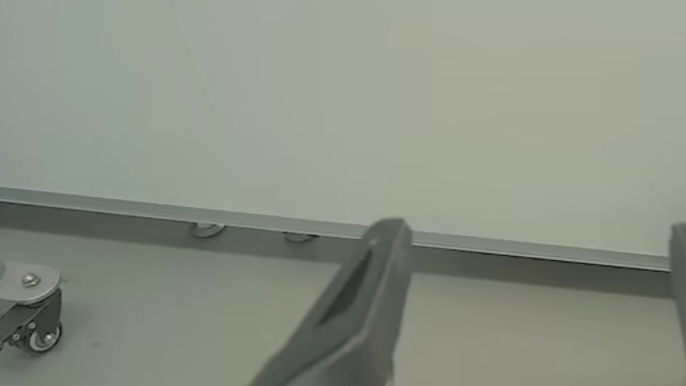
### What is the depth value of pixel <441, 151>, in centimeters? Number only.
61.4

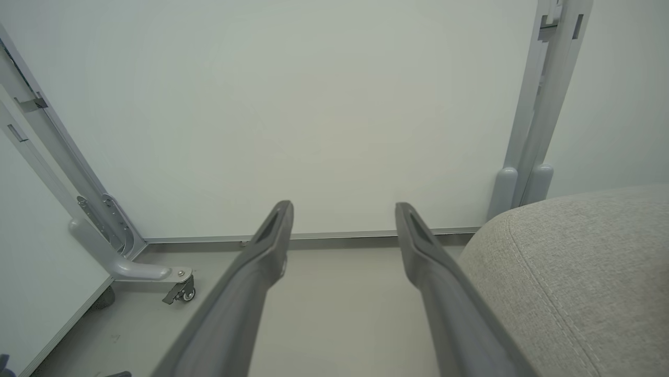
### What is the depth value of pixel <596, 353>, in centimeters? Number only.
15.3

